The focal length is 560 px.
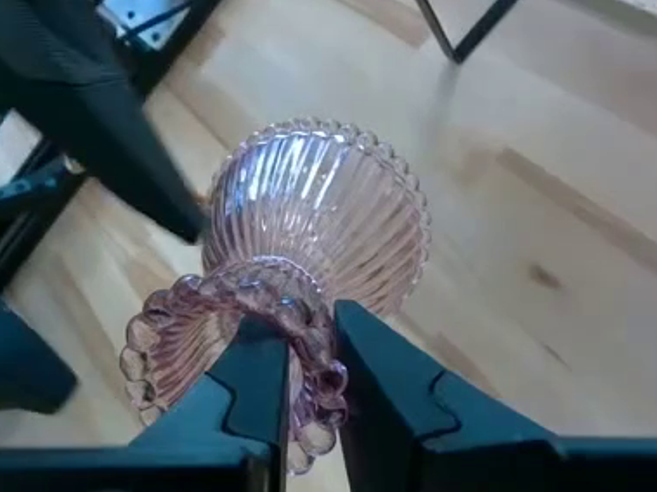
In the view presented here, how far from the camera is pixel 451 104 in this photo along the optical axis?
14.72 inches

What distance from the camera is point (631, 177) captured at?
317 mm

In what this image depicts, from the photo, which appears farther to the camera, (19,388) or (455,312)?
(455,312)

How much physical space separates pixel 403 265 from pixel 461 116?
0.805 ft

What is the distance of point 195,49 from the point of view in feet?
1.65

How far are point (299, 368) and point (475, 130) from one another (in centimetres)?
30.4

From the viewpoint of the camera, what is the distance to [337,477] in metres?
0.35

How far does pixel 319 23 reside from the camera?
17.41 inches

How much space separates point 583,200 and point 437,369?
27.8 cm

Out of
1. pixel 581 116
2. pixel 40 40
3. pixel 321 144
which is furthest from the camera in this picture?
pixel 581 116

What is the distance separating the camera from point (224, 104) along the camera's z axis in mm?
469

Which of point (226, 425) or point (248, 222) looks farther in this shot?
point (248, 222)

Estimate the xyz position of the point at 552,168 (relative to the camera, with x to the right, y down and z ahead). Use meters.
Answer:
(0.126, -0.044, 0.336)

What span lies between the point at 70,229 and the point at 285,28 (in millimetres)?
277

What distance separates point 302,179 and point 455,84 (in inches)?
10.56

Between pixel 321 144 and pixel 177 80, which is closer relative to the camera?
pixel 321 144

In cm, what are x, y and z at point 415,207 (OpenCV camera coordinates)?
(2.2, -1.0, 15.2)

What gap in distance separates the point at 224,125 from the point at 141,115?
0.36 m

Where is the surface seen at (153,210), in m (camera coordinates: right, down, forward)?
(-0.034, -0.007, 0.106)

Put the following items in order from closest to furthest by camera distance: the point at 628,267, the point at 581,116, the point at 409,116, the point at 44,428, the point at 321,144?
the point at 321,144, the point at 628,267, the point at 581,116, the point at 409,116, the point at 44,428

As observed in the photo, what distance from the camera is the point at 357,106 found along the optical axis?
407mm

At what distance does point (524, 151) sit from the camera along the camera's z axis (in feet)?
1.14

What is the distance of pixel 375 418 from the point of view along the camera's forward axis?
0.08m
